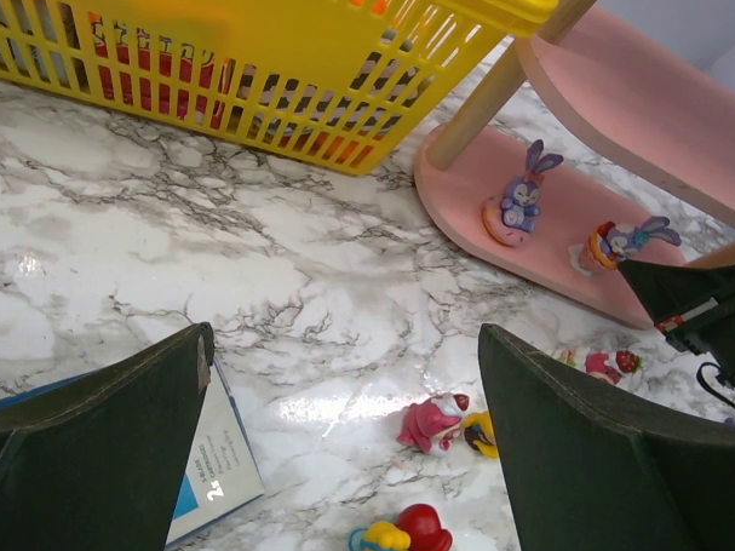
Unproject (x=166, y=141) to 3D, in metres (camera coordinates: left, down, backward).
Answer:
(0.180, -0.120, -0.421)

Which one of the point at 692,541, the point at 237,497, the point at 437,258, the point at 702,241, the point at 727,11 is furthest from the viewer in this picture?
the point at 727,11

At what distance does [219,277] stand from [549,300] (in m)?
0.353

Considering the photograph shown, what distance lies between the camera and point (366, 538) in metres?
0.316

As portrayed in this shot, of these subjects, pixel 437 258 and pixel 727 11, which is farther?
pixel 727 11

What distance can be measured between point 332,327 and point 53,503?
33.7cm

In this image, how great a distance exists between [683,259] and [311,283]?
505 millimetres

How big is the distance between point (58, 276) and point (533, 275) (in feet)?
1.413

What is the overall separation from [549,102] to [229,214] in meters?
0.274

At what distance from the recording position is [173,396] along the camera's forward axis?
120 millimetres

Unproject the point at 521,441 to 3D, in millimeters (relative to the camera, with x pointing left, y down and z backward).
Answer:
(-36, 39, -110)

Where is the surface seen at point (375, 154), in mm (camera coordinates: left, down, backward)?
(-8, -114, -449)

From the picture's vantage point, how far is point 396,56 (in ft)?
1.097

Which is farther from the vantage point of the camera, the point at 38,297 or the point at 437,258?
the point at 437,258

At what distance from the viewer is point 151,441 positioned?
4.25 inches

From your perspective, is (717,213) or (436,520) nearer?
(436,520)

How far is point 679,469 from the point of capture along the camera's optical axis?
2.18 inches

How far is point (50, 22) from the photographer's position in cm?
32.5

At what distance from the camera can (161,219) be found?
38.9cm

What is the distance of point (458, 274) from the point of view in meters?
0.490

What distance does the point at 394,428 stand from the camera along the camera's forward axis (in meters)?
0.394

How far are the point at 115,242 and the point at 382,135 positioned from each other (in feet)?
0.782

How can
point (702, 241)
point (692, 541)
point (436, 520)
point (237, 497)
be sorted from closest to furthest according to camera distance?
point (692, 541) → point (237, 497) → point (436, 520) → point (702, 241)
